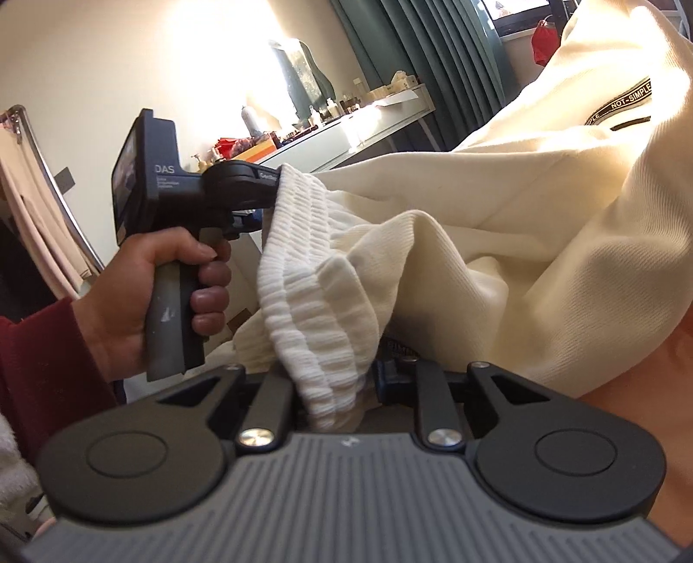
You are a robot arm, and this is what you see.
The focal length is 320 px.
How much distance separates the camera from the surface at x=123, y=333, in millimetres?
About 206 mm.

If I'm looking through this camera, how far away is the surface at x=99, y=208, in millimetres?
About 1076 mm.

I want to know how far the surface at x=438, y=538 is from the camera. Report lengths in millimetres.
About 35 mm.

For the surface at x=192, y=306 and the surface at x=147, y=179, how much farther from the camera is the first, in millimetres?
About 35 mm.

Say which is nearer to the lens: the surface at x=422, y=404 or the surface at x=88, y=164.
The surface at x=422, y=404.

